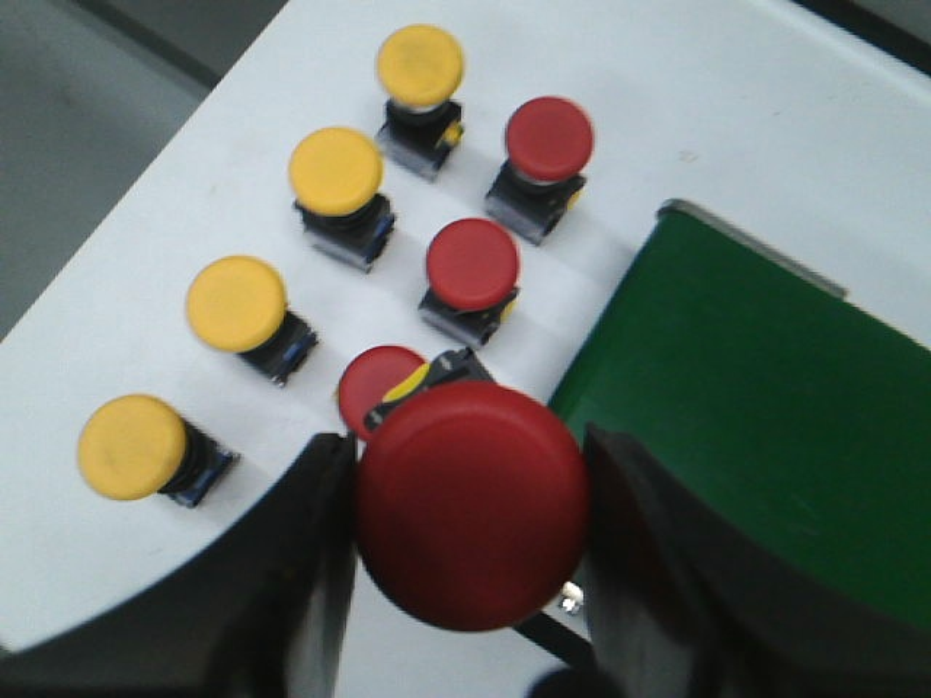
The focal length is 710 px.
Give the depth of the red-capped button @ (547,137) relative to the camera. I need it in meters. 0.303
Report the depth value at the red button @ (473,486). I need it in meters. 0.109
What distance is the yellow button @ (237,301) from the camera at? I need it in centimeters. 27.9
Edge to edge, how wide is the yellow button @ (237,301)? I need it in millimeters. 38
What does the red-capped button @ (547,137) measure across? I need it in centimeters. 3.7
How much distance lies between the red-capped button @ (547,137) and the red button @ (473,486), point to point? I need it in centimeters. 22.1
